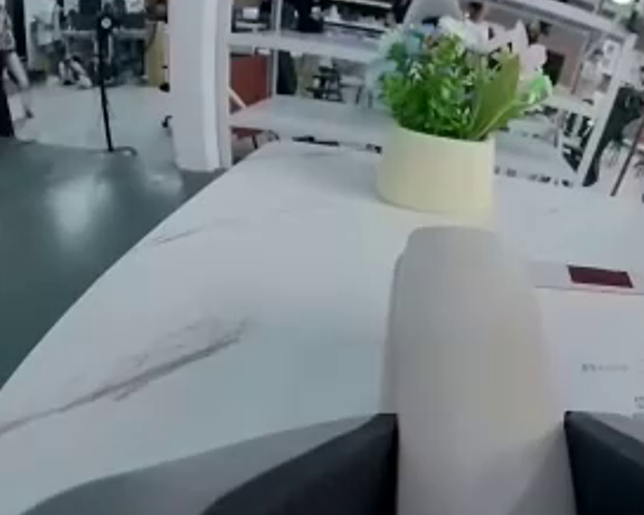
[INFO] further back: the surface at (178, 421) or the surface at (579, 67): The surface at (579, 67)
[INFO] depth to the surface at (527, 145): 1.84 metres
[INFO] distance camera to the surface at (317, 360): 0.21 metres
[INFO] the surface at (366, 12) depth estimate: 5.29 metres
[INFO] distance camera to the surface at (496, 109): 0.28 metres
